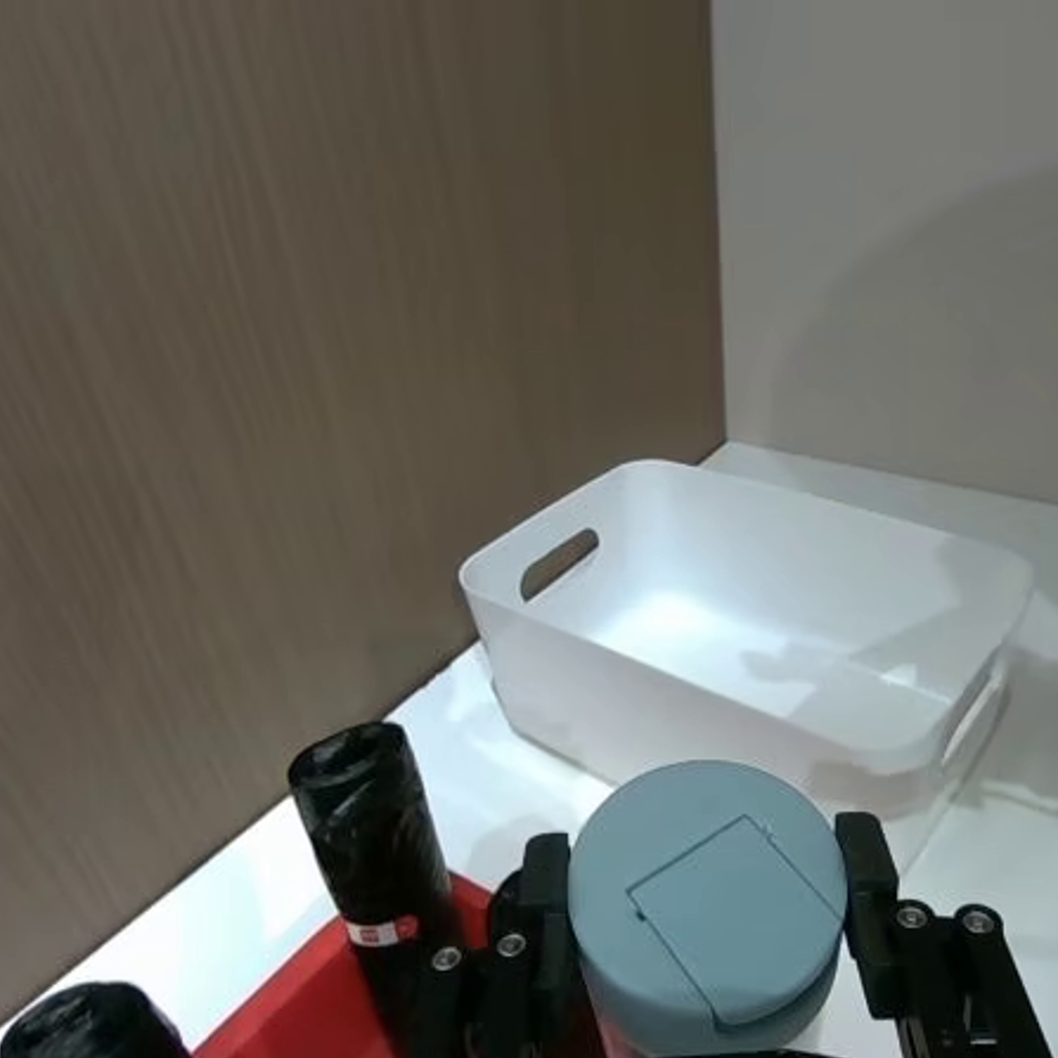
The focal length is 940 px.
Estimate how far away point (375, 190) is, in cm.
52.8
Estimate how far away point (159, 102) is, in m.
0.419
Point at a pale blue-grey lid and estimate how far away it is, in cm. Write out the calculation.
Location: (704, 888)
Edge pixels: (571, 916), (845, 898)
Span in pixels = √((845 - 571)² + (916 - 898)²) = 275 px
Actual span ≈ 4.8 cm
Depth = focal length · actual span / span in pixels = 940 · 4.8 / 275 = 16.4 cm
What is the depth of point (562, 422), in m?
0.726
